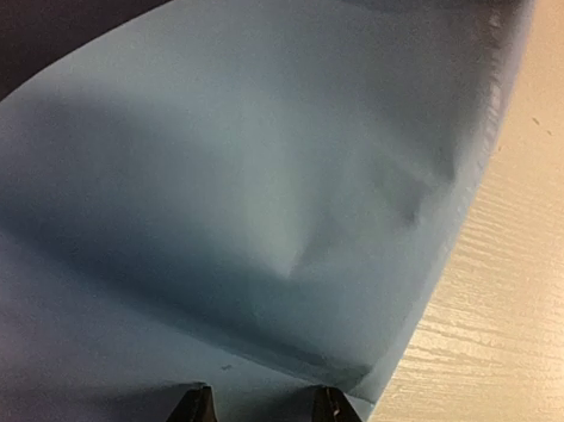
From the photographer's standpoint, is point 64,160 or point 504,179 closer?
point 64,160

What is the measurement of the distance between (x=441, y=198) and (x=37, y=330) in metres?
0.124

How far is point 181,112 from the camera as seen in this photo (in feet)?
0.365

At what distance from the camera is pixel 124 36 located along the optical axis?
0.372ft

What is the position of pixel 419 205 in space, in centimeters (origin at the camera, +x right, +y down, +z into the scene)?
(4.1, -0.1, 11.8)

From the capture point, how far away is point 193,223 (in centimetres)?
10.6

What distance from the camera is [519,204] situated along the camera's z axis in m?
0.124

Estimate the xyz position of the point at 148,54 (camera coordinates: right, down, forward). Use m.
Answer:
(-0.041, -0.048, 0.113)

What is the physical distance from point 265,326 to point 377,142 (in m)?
0.063

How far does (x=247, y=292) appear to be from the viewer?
0.105 m

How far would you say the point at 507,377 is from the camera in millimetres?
111

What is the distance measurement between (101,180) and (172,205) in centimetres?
2.1

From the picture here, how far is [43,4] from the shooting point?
4.40 inches

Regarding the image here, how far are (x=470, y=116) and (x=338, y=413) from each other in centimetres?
10.5

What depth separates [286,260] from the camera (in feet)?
0.354

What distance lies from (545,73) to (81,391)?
20.2cm

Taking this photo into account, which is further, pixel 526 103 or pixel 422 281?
pixel 526 103

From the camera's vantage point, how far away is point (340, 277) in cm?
10.9

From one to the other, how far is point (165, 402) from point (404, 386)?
0.066m

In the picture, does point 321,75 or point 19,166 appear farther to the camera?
point 321,75

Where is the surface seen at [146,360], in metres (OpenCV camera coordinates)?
(-0.035, 0.039, 0.097)
